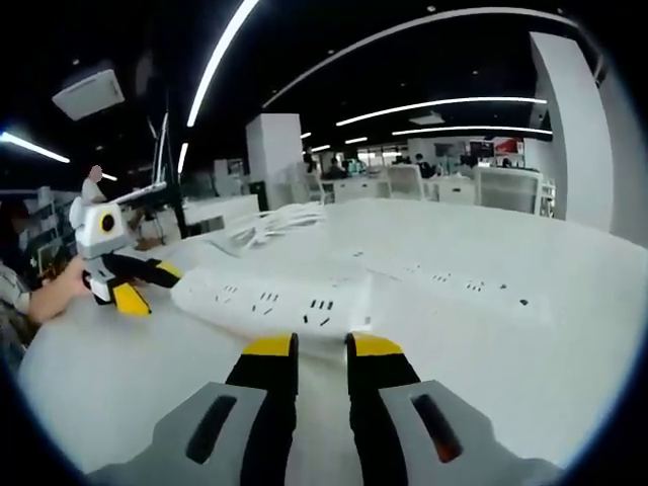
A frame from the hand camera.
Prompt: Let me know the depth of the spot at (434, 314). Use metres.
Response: 0.16 m

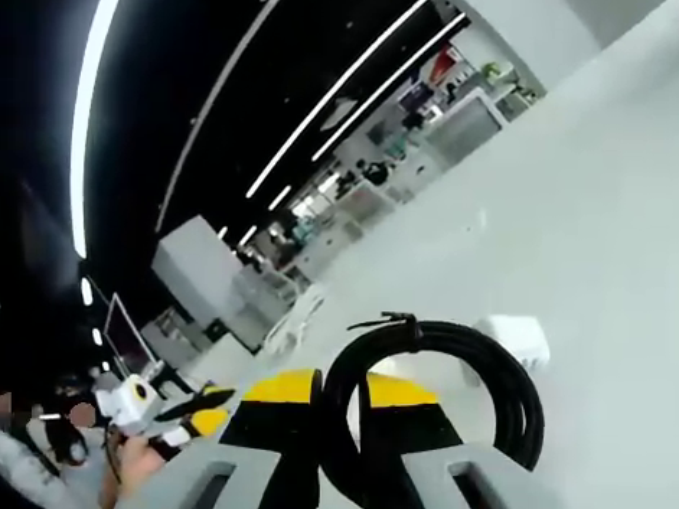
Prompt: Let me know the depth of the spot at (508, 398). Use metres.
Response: 0.11 m

